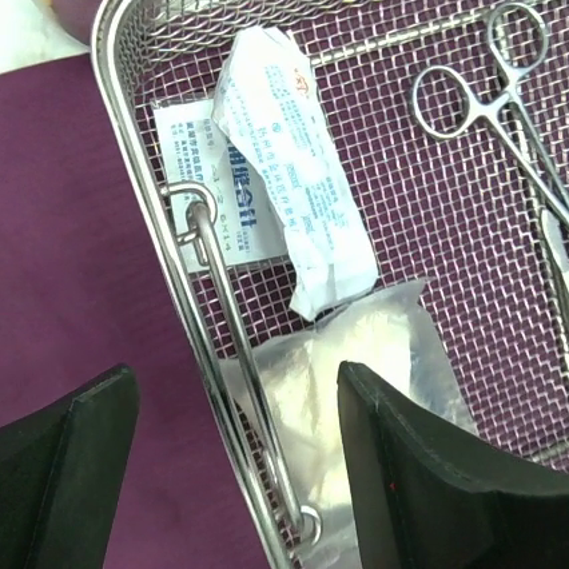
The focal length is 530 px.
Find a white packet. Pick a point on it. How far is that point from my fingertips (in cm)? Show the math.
Where the fingertips would meet: at (236, 374), depth ≈ 14.9 cm
White packet: at (270, 114), depth ≈ 20.8 cm
Forward = object depth - fingertip depth = 20.8 - 14.9 = 5.9 cm
Right of the fingertips ≈ 1.1 cm
Down from the fingertips ≈ -9.6 cm
Distance = sqrt(forward^2 + right^2 + down^2) = sqrt(5.9^2 + 1.1^2 + (-9.6)^2) = 11.3 cm
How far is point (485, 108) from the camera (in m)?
0.229
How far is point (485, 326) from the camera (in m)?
0.248
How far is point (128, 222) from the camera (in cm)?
21.0
